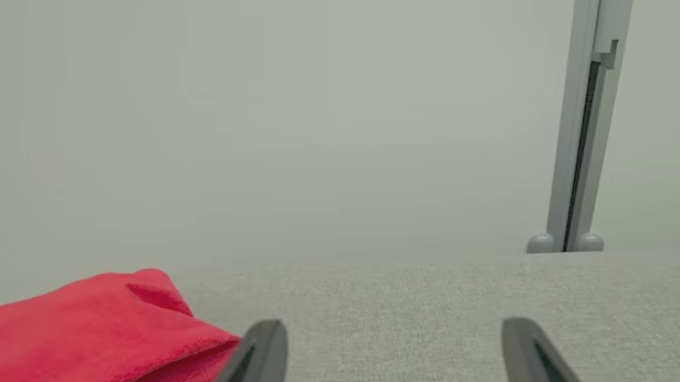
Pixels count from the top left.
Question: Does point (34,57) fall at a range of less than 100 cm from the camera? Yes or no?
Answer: yes

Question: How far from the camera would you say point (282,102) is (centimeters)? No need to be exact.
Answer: around 76 cm

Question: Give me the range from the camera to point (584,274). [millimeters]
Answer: around 410 mm

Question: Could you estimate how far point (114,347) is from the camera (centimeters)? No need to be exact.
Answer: around 27 cm

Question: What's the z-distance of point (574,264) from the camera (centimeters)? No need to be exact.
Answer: around 43 cm

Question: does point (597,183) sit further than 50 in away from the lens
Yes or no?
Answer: no

